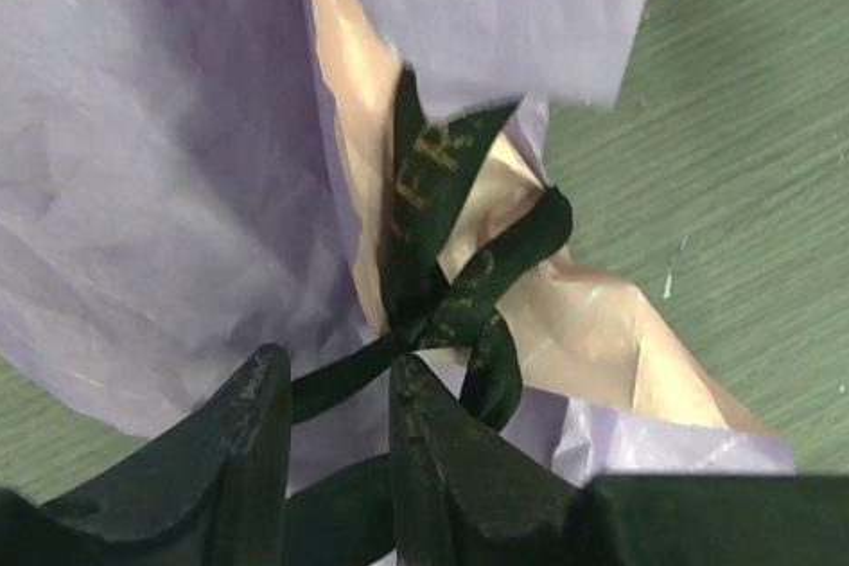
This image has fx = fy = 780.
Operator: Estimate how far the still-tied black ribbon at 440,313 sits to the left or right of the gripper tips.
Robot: 1.9 centimetres right
